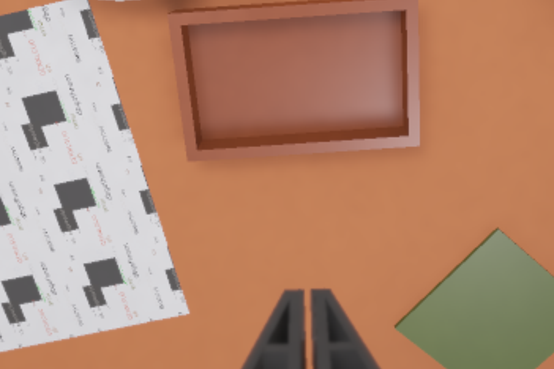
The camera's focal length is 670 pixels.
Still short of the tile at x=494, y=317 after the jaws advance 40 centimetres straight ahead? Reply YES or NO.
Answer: NO
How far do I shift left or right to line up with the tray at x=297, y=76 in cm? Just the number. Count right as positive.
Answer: -0.2
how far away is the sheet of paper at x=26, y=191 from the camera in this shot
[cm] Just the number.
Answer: 41.2
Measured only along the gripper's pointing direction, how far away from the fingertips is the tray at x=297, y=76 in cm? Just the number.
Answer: 26.7
